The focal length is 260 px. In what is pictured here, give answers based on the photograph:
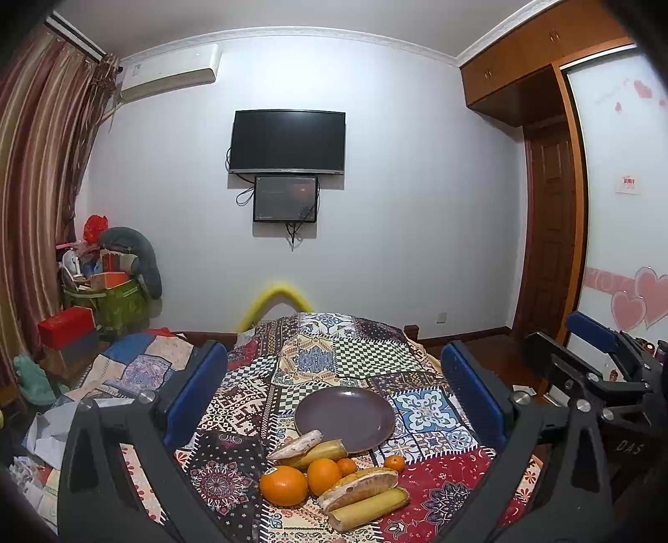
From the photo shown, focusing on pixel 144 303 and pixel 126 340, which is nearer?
pixel 126 340

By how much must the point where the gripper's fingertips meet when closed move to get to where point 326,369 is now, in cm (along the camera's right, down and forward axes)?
(-2.0, 22.6, 51.1)

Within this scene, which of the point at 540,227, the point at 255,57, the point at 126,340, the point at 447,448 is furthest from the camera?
the point at 540,227

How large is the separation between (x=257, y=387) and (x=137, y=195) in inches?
66.11

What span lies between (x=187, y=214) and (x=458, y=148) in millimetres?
2035

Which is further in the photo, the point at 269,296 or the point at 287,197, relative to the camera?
the point at 269,296

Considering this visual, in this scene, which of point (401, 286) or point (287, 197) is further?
point (401, 286)

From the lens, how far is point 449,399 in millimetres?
500

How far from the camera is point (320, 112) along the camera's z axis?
1429 millimetres

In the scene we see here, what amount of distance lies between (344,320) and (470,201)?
151.7 cm

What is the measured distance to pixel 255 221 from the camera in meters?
1.502

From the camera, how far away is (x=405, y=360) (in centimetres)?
75.0

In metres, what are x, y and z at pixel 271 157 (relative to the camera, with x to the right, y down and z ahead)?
(-0.385, -0.689, 1.435)

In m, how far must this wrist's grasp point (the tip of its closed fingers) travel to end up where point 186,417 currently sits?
0.083

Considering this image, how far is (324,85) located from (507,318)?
2584 millimetres

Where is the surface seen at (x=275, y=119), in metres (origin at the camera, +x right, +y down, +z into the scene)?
(-0.371, -0.947, 1.394)

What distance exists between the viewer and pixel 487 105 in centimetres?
148.8

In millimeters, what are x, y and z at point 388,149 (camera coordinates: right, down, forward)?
(367, -824, 1602)

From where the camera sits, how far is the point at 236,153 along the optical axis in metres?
1.395

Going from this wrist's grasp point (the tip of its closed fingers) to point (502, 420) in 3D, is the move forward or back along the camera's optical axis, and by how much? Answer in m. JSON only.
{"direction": "back", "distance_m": 0.073}

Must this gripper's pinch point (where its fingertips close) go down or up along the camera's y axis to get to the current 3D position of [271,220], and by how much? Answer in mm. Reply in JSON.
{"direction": "up", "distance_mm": 333}

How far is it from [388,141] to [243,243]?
1.191 m

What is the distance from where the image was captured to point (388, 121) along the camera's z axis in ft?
5.129

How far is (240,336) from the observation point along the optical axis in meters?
1.007

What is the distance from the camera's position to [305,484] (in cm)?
25.3

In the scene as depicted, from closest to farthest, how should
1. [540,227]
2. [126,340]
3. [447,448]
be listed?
1. [447,448]
2. [126,340]
3. [540,227]

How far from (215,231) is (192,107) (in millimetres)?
929
